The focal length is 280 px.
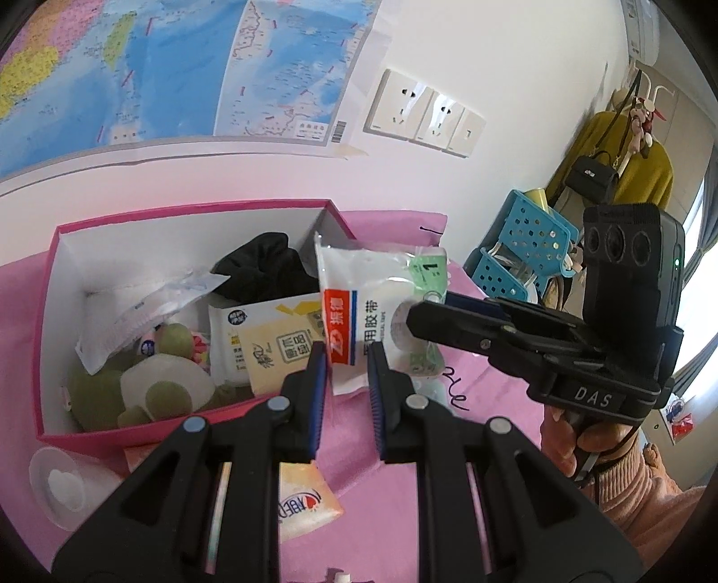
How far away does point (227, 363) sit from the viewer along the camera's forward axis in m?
0.193

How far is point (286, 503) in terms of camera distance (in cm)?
12.3

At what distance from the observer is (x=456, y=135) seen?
38.2cm

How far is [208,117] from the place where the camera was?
198 millimetres

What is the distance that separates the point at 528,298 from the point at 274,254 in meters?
0.742

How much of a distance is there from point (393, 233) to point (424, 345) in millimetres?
340

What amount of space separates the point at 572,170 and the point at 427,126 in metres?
0.862

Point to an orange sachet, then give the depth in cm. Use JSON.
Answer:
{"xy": [305, 498], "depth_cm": 12.9}

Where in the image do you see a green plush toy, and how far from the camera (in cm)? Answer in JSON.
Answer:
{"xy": [162, 386], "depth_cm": 11.3}

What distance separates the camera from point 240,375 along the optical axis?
7.39 inches

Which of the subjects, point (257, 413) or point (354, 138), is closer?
point (257, 413)

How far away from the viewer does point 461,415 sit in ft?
0.883

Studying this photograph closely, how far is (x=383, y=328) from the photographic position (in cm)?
12.7

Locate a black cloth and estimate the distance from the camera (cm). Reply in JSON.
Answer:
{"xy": [265, 269], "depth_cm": 26.4}

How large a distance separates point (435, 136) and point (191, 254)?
36.7 centimetres

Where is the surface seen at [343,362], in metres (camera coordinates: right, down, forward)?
(-0.002, 0.037, 0.124)

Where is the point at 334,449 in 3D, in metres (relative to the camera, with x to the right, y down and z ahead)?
(-0.012, 0.145, 0.208)

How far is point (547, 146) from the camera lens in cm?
59.7

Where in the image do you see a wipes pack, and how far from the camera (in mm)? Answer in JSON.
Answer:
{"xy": [265, 341], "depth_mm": 186}

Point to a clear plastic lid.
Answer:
(59, 485)

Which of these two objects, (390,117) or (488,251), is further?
(488,251)

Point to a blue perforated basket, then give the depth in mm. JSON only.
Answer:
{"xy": [525, 242], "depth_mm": 674}

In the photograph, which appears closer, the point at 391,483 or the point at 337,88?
the point at 391,483
